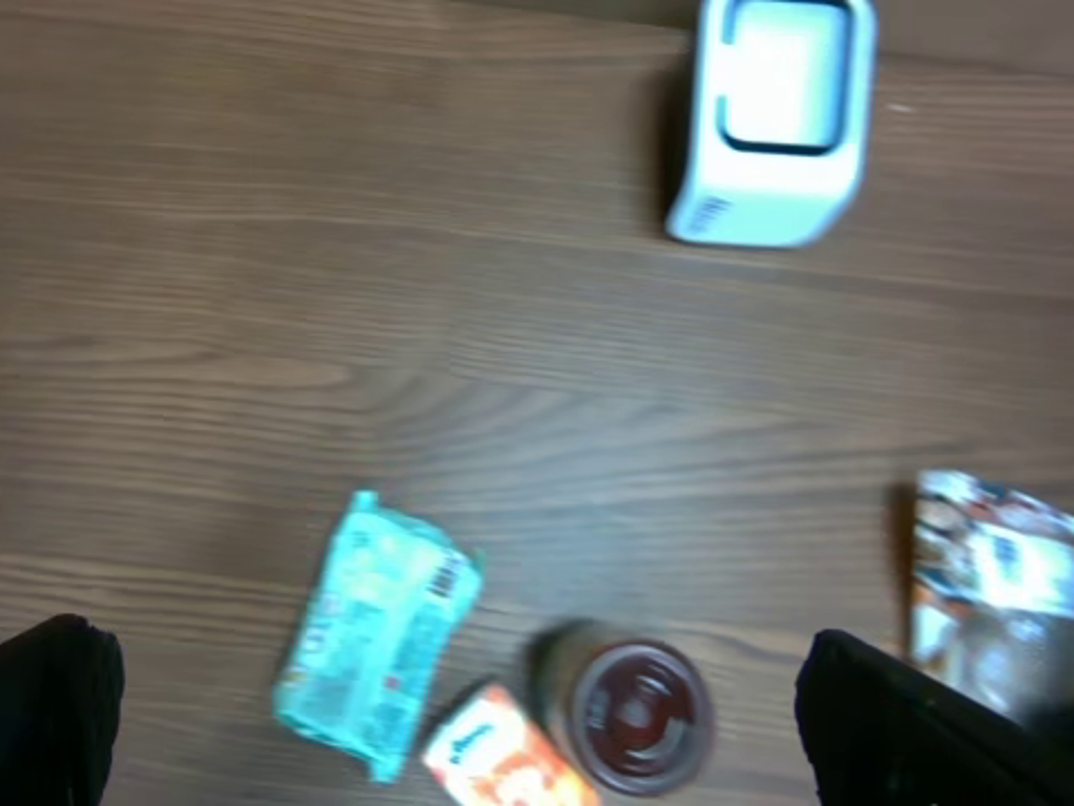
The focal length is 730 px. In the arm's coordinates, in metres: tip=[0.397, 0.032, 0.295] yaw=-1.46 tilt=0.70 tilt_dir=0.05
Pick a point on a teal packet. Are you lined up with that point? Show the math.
Teal packet: pixel (401, 583)
Spot straight below the gripper: (416, 606)
Offset right in the picture ≈ -0.009 m
Offset up in the picture ≈ 0.011 m
Picture right, in the arm's axes = (cos(yaw), sin(yaw)) = (cos(-1.46), sin(-1.46)) = (0.111, -0.994)
Picture up, in the arm's axes = (-sin(yaw), cos(yaw)) = (0.994, 0.111)
Move = offset right × picture right + offset up × picture up = -0.009 × (0.111, -0.994) + 0.011 × (0.994, 0.111) = (0.010, 0.010) m
Goal = tip + move = (0.397, 0.032) + (0.010, 0.010) = (0.407, 0.042) m
Distance to move = √(0.010² + 0.010²) = 0.014 m
Lined up (within 0.02 m)? 0.014 < 0.02, so yes
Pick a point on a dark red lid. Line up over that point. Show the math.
Dark red lid: pixel (641, 713)
Spot straight below the gripper: (416, 606)
Offset right in the picture ≈ 0.093 m
Offset up in the picture ≈ -0.041 m
Picture right, in the arm's axes = (cos(yaw), sin(yaw)) = (cos(-1.46), sin(-1.46)) = (0.111, -0.994)
Picture up, in the arm's axes = (-sin(yaw), cos(yaw)) = (0.994, 0.111)
Move = offset right × picture right + offset up × picture up = 0.093 × (0.111, -0.994) + (-0.041) × (0.994, 0.111) = (-0.030, -0.097) m
Goal = tip + move = (0.397, 0.032) + (-0.030, -0.097) = (0.367, -0.065) m
Distance to move = √((-0.030)² + (-0.097)²) = 0.102 m
Lined up before the move (within 0.02 m)? 0.102 ≥ 0.02, so no
